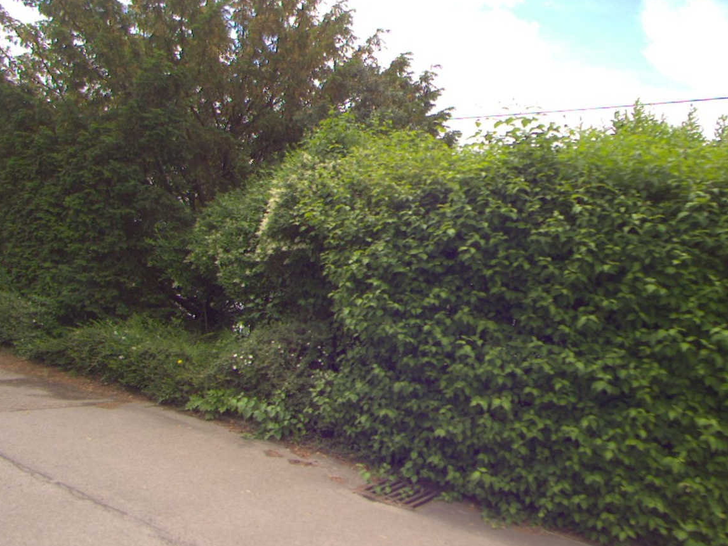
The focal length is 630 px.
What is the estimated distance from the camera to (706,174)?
3663 millimetres

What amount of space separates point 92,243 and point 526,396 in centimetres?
583

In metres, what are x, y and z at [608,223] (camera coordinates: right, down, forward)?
(1.53, -0.30, 3.80)

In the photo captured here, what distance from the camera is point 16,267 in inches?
337

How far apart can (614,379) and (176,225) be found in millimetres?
5650

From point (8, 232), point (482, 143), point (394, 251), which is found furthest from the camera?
point (8, 232)

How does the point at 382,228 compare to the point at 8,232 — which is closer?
the point at 382,228

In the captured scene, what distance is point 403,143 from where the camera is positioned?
6173 mm

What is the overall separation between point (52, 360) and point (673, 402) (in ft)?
23.4

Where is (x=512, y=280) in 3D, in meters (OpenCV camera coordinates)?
(1.02, 0.05, 4.19)

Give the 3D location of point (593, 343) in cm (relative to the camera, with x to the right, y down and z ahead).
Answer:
(149, 44, 391)

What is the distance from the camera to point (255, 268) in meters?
6.96

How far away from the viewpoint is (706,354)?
355 cm

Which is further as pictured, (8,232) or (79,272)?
(8,232)

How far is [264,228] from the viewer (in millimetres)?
6191

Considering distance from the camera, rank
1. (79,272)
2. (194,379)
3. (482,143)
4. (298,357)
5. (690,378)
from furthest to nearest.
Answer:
(79,272) > (194,379) > (298,357) > (482,143) > (690,378)

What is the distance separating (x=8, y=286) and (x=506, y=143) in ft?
22.2

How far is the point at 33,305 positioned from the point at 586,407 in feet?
23.0

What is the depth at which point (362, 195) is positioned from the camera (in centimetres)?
567

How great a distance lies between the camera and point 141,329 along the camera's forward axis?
744 cm

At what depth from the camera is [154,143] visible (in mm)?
7545

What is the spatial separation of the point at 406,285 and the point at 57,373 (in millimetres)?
5001

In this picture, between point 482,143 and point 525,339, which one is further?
point 482,143
